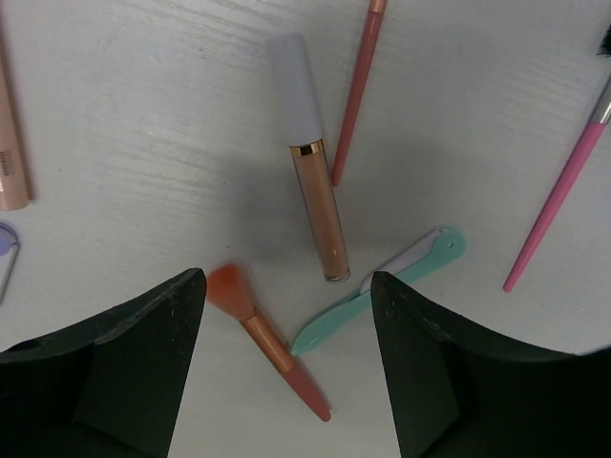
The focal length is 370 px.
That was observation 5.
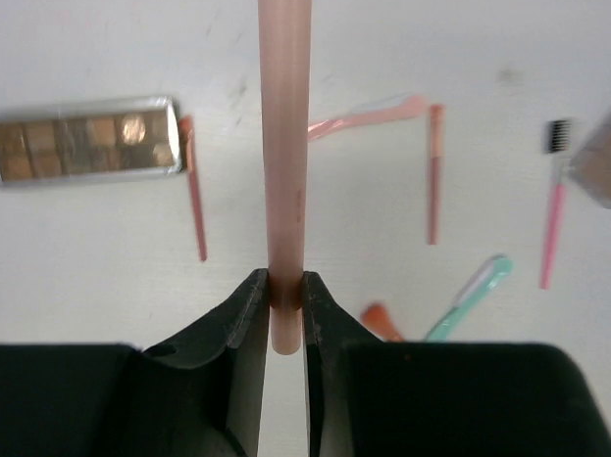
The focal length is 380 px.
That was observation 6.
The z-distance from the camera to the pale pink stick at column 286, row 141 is 10.1 cm.
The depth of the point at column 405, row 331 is 32.0 cm.
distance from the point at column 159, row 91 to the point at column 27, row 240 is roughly 15.3 cm
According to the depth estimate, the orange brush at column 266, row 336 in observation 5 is 19.0 cm from the camera.
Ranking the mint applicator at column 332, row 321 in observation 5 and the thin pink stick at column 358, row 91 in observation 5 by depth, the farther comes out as the mint applicator.
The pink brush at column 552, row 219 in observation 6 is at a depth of 31.7 cm.
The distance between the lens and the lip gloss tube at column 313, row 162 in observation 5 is 14.9 cm.
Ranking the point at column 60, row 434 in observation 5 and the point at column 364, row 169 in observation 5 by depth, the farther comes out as the point at column 364, row 169 in observation 5.
